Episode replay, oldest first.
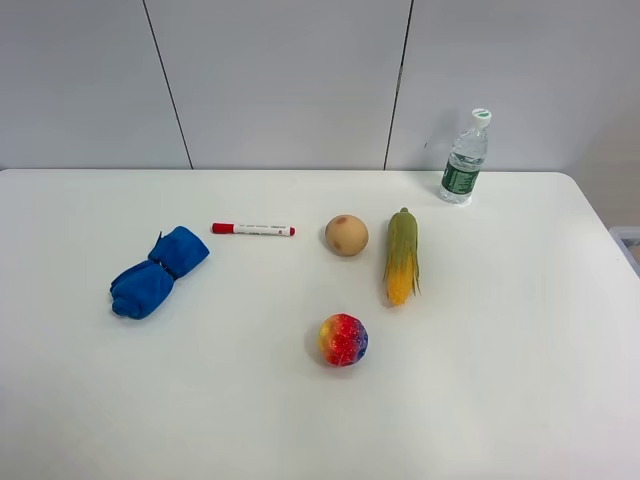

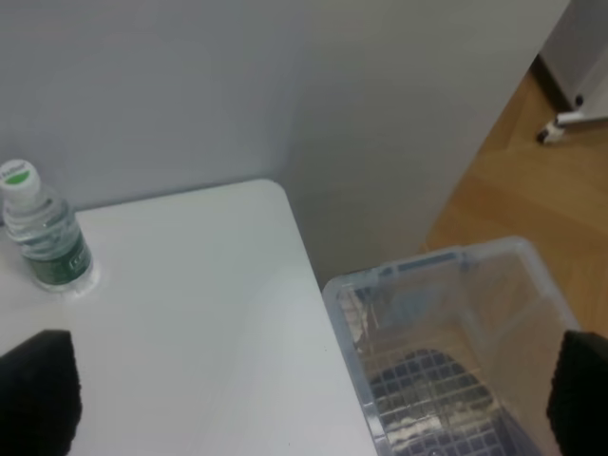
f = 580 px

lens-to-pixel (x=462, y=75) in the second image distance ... 69.1 centimetres
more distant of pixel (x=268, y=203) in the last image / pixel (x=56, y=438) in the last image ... pixel (x=268, y=203) in the last image
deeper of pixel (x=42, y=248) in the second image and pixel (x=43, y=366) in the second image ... pixel (x=42, y=248) in the second image
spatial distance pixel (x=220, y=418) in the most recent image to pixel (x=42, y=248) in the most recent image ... 23.6 centimetres
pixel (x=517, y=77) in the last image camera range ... 74.0 centimetres
